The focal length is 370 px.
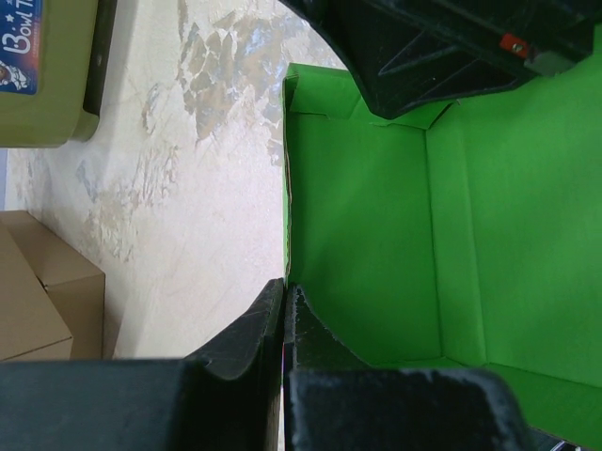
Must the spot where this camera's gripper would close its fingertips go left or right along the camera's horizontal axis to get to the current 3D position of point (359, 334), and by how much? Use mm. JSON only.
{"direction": "right", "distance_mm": 31}

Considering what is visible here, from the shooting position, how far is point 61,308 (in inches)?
15.54

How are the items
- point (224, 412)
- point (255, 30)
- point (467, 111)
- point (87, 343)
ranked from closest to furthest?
1. point (224, 412)
2. point (467, 111)
3. point (255, 30)
4. point (87, 343)

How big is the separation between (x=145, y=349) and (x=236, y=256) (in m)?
0.19

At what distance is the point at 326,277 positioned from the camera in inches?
6.22

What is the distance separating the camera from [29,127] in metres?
0.34

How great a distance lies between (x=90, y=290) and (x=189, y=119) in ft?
0.82

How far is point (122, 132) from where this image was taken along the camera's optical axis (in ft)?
1.22

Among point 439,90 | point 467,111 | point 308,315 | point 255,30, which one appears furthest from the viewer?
point 255,30

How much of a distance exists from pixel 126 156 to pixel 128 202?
4.7 cm

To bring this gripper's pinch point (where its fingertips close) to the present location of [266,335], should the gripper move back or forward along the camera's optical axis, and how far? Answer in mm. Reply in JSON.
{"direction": "back", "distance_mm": 60}

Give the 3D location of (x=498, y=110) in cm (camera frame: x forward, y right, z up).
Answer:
(13.9, 7.3, 4.5)

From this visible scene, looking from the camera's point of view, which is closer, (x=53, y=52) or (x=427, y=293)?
(x=427, y=293)

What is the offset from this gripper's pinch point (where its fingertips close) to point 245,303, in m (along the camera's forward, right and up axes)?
(0.145, -0.041, -0.035)

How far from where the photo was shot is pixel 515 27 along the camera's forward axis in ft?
0.24

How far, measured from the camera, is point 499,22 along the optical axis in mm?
75

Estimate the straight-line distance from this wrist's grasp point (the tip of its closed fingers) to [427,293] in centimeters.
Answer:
6.6

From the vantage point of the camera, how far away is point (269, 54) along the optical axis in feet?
0.82

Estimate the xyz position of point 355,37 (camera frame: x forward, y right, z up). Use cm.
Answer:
(11.7, 1.5, 6.2)

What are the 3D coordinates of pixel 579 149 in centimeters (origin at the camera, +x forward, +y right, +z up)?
(11.2, 8.4, 2.4)

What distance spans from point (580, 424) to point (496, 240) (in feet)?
0.21

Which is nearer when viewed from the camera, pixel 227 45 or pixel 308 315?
pixel 308 315

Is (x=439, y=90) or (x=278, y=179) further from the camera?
(x=278, y=179)

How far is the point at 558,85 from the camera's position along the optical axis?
4.60 inches

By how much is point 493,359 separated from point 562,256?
2.00 inches

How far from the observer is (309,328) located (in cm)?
9.4

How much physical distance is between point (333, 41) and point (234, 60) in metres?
0.18
